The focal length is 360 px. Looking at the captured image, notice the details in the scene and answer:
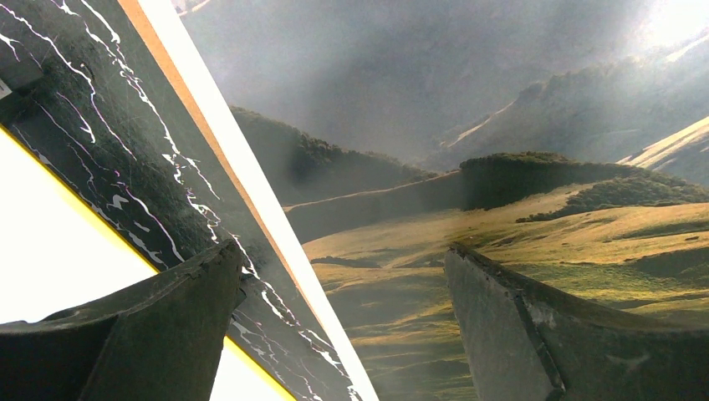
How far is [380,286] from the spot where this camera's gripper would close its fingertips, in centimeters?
4.2

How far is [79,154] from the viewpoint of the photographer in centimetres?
19.8

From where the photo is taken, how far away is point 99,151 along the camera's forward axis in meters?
0.190

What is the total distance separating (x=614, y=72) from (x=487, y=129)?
0.036m

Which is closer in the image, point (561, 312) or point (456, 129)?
point (561, 312)

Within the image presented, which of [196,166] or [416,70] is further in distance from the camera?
[196,166]

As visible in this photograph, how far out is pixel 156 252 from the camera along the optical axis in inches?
9.34

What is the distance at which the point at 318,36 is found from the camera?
4.54 inches

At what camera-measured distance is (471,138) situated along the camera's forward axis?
12.0 cm

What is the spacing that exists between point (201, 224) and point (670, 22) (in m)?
0.204

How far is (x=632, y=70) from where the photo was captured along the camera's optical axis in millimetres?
94

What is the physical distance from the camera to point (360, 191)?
0.146m

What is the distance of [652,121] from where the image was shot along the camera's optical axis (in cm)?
10.0

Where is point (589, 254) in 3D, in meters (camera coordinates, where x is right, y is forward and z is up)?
(0.089, 0.131, -0.018)

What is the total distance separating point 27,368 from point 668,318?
0.192 metres

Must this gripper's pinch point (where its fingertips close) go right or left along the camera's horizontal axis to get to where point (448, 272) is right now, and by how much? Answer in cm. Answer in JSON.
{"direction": "right", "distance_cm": 4.3}

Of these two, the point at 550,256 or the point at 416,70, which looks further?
the point at 550,256

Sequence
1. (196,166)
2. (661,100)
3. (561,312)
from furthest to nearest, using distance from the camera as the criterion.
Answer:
(196,166) > (661,100) > (561,312)

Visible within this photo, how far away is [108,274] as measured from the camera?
0.193 metres

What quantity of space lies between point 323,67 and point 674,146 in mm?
108

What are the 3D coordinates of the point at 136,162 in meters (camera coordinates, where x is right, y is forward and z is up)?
(-0.109, 0.186, 0.022)

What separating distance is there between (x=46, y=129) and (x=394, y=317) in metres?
0.214

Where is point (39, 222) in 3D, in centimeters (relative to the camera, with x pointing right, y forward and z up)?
(-15.0, 17.3, -0.9)

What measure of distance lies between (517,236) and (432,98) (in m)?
0.062

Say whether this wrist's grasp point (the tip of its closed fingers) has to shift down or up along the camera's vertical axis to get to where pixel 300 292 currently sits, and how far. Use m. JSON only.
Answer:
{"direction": "down", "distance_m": 0.035}

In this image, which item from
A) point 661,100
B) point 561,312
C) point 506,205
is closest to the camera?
point 561,312

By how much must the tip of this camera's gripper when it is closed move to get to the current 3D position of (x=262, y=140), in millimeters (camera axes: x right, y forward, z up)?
(-33, 0, 44)
